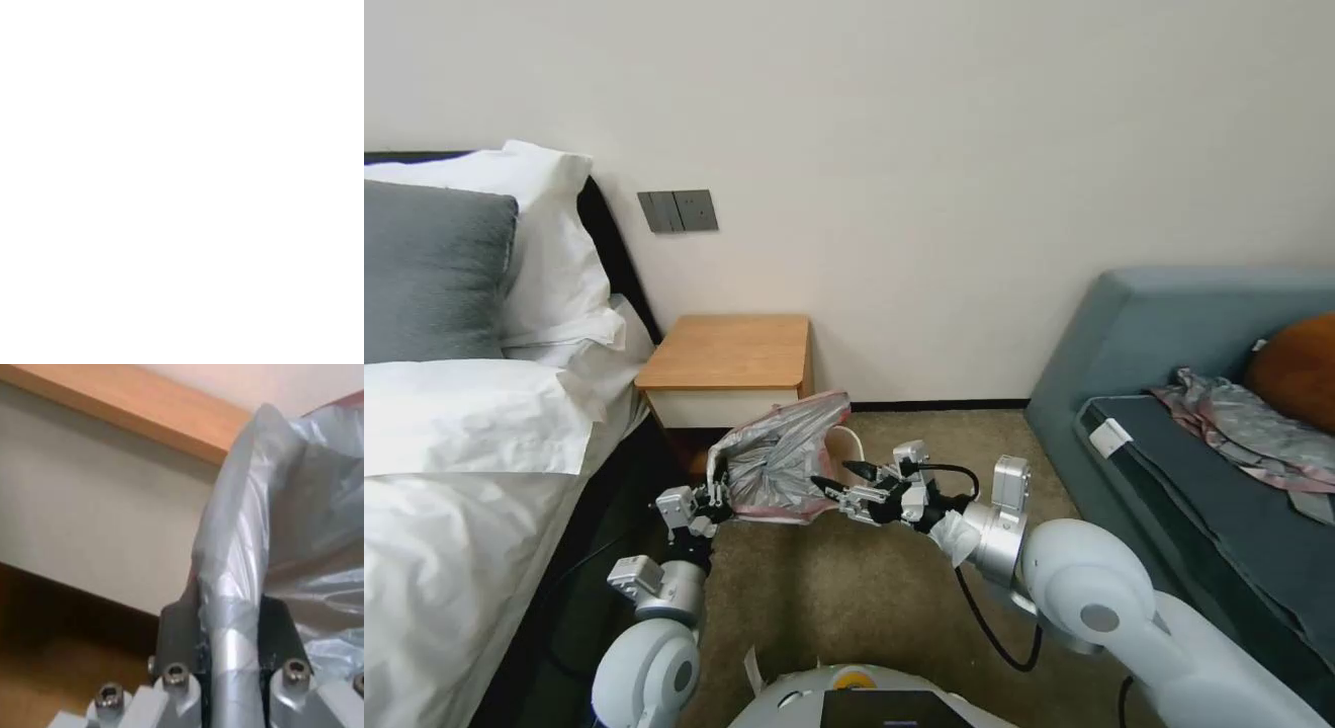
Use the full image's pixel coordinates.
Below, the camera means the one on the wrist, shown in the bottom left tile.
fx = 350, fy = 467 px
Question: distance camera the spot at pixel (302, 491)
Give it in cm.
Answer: Around 15.8 centimeters.

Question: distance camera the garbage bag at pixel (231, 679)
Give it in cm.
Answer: Around 10.2 centimeters.

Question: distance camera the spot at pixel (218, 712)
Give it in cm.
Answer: Around 10.0 centimeters.

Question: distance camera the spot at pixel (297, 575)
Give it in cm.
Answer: Around 17.6 centimeters.

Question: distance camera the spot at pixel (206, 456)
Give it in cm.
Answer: Around 34.2 centimeters.

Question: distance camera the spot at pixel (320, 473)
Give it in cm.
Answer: Around 15.4 centimeters.

